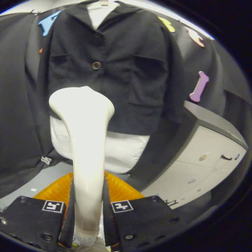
How far is the spot at pixel (82, 54) from me, looking through this camera?
A. 79 millimetres B. 384 millimetres C. 134 millimetres D. 227 millimetres
Answer: D
does the camera sit more than 30 millimetres from the spot at pixel (68, 197)
A. Yes B. No
Answer: A
The dark jacket at (105, 70) is how far from the spot at pixel (138, 151)?
A. 1348 millimetres B. 618 millimetres C. 283 millimetres D. 130 millimetres
Answer: C
Does the spot at pixel (64, 186) lie farther from the camera than the dark jacket at (105, 70)?
A. No B. Yes
Answer: A
What is the depth value of the spot at pixel (114, 73)?
A. 260 millimetres B. 428 millimetres C. 158 millimetres
Answer: A
Is the spot at pixel (138, 151) nearer the camera than the spot at pixel (97, 181) is?
A. No B. Yes
Answer: A
Give me the depth of the spot at pixel (77, 43).
A. 208 millimetres B. 132 millimetres
Answer: A
